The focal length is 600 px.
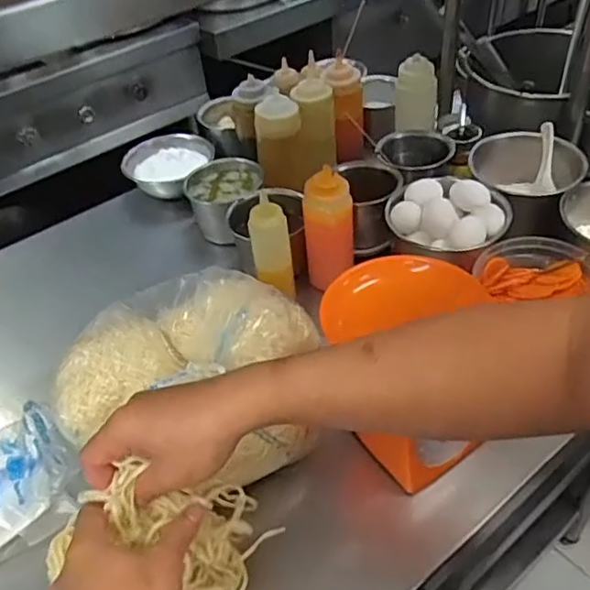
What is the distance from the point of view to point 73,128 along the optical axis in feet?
5.829

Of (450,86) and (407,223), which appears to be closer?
(407,223)

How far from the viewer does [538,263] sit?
0.737m

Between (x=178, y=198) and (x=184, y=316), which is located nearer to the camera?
(x=184, y=316)

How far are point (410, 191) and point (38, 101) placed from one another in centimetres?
123.4

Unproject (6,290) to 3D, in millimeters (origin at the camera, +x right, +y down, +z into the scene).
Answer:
(-495, -7, 1026)

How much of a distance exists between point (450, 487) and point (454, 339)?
0.283 m

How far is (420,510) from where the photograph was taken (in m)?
0.618

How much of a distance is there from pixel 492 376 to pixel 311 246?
1.503 feet

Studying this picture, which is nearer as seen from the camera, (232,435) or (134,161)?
(232,435)

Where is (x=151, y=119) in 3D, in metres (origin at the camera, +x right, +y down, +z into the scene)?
(-0.483, -0.591, 2.013)

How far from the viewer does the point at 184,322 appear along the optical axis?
2.296 feet

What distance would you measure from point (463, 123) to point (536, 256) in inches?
13.13

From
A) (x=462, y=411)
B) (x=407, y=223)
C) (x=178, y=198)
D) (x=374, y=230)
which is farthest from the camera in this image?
(x=178, y=198)

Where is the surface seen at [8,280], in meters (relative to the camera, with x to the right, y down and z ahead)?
(-0.489, -0.024, 1.020)

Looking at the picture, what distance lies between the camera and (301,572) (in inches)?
23.05

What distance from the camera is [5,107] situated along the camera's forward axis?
1.571 metres

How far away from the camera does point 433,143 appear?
956mm

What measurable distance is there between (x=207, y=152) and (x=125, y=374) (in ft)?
1.753

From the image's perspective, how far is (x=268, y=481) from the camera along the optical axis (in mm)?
615

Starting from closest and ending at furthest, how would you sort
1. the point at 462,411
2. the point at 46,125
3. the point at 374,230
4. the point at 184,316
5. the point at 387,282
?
the point at 462,411 → the point at 387,282 → the point at 184,316 → the point at 374,230 → the point at 46,125

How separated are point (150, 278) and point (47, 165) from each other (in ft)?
3.144

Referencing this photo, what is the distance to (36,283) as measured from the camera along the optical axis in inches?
40.91
